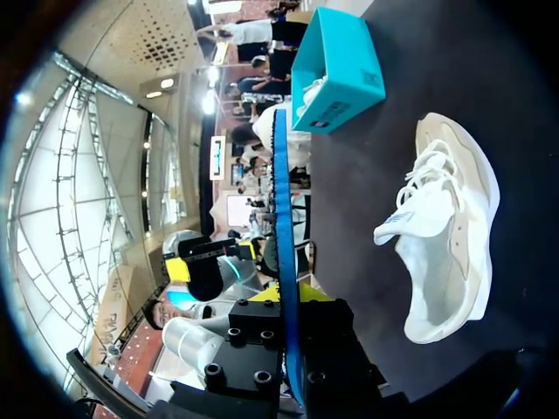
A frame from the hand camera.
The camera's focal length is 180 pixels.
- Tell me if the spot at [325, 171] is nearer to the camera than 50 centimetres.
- No.
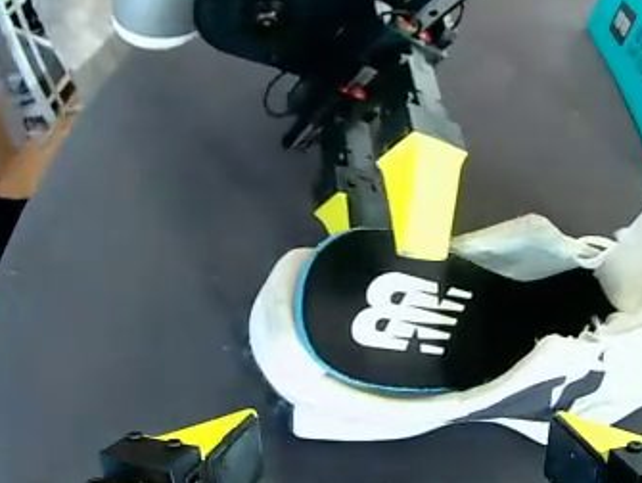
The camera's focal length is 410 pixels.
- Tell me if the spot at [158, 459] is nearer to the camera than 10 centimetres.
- Yes.
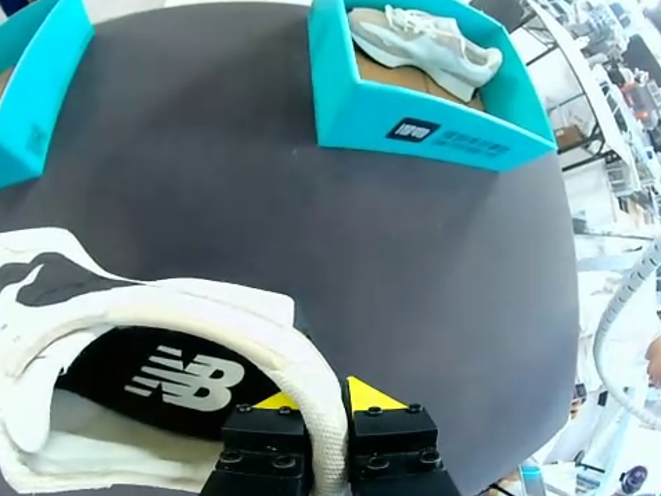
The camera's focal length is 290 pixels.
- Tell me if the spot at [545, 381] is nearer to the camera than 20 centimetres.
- No.
